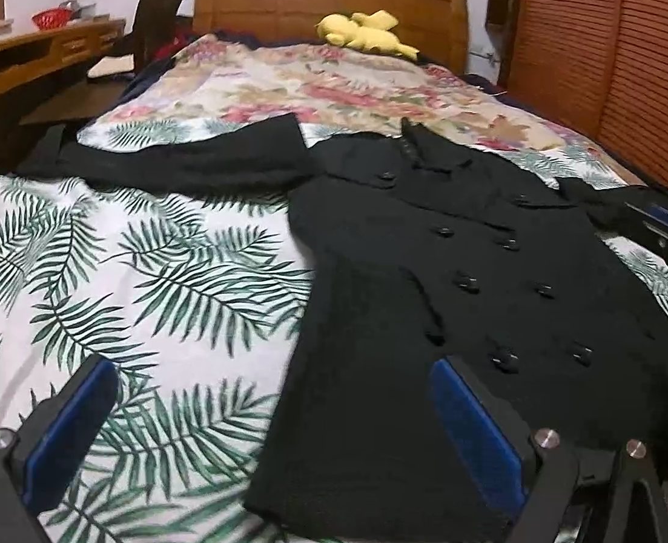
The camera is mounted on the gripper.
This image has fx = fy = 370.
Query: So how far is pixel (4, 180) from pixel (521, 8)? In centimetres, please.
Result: 205.8 cm
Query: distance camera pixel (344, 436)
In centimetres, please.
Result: 18.0 cm
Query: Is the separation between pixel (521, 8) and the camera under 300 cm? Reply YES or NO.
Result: YES
